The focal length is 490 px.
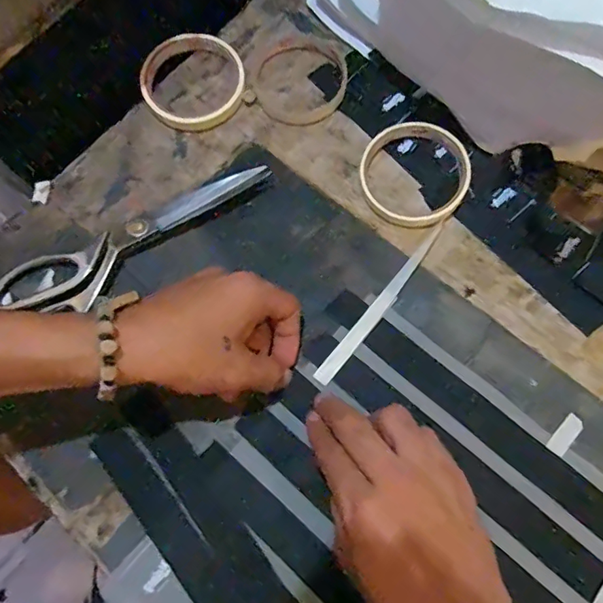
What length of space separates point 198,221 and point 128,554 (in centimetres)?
23.8

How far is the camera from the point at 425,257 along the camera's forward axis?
0.38m

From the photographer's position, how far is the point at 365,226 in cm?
38.8

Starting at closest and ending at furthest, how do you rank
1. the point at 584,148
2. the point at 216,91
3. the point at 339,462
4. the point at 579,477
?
the point at 339,462
the point at 579,477
the point at 584,148
the point at 216,91

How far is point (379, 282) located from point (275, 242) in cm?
8.7

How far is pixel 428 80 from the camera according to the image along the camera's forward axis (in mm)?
401

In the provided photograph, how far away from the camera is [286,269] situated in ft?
1.23

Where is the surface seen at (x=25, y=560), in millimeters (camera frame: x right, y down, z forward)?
(-383, 358, 673)

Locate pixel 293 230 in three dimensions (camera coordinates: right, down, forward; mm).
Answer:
(-7, -57, 387)

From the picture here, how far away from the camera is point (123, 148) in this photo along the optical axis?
412mm

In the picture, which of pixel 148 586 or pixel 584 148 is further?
pixel 584 148

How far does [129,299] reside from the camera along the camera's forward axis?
0.27m

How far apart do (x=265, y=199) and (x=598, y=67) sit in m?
0.24

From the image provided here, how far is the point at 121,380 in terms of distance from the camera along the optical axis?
248 millimetres

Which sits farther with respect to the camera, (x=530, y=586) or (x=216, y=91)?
(x=216, y=91)

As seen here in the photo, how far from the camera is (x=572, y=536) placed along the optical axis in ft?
1.03

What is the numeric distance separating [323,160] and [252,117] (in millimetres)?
74

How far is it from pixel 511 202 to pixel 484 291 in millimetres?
79

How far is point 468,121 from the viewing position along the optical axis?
0.39 m

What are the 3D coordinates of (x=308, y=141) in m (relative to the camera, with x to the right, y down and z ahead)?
(0.006, -0.136, 0.414)

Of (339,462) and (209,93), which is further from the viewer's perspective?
(209,93)

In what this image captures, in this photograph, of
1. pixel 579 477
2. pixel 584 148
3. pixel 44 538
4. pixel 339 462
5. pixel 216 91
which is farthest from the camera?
pixel 44 538

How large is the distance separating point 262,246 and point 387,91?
0.580 ft
